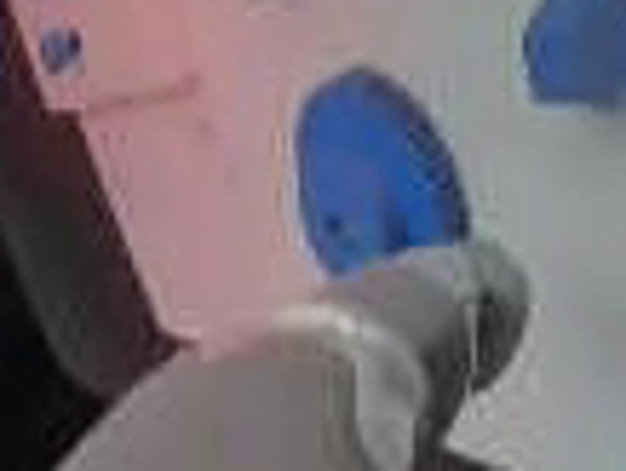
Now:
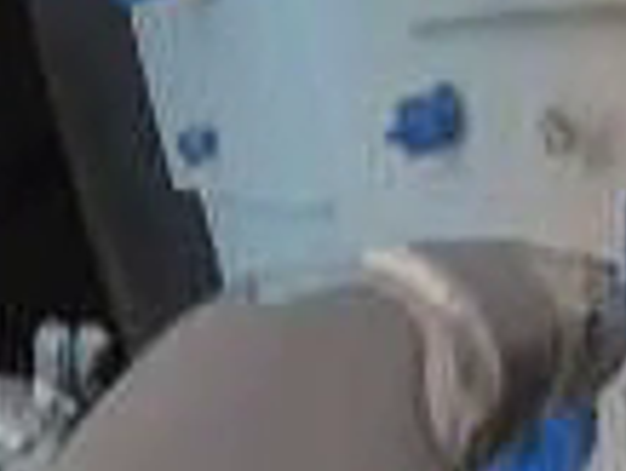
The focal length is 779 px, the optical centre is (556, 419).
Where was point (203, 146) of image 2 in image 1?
[67, 49]
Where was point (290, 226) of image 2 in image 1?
[155, 111]
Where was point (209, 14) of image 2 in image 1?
out of view
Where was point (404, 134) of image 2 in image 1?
out of view
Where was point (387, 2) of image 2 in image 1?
out of view
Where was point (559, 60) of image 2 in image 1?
out of view
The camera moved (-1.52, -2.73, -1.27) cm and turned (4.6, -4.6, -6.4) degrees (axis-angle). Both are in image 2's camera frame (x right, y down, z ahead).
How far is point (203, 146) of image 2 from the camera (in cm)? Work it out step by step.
Same point in image 1: (67, 49)
Lens distortion: too large to triangulate
Estimated depth ≈ 30.4 cm
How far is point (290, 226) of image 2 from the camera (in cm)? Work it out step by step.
Same point in image 1: (155, 111)
Lens distortion: too large to triangulate
Estimated depth ≈ 31.1 cm
